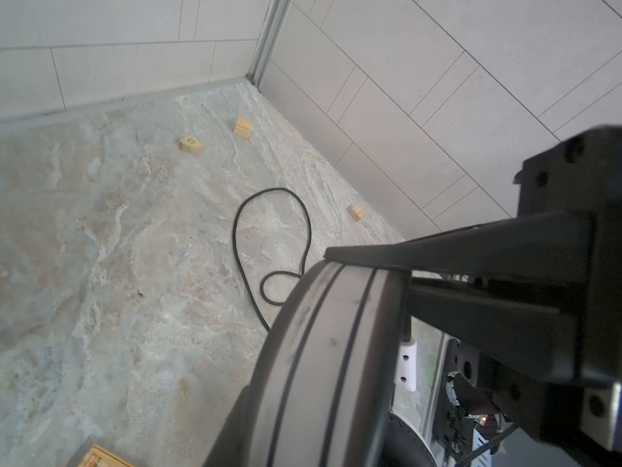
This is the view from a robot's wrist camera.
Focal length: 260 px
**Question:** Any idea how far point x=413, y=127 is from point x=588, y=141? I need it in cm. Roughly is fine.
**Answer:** 59 cm

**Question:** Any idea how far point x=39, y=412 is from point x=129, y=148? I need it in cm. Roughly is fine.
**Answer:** 34 cm

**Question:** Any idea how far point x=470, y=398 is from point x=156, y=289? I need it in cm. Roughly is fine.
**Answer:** 51 cm

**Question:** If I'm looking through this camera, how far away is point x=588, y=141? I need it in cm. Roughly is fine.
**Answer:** 9 cm

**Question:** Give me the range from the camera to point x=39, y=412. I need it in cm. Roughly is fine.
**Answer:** 21 cm

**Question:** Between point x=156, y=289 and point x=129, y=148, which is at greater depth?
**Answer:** point x=129, y=148

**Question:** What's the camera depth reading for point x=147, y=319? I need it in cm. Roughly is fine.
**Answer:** 29 cm

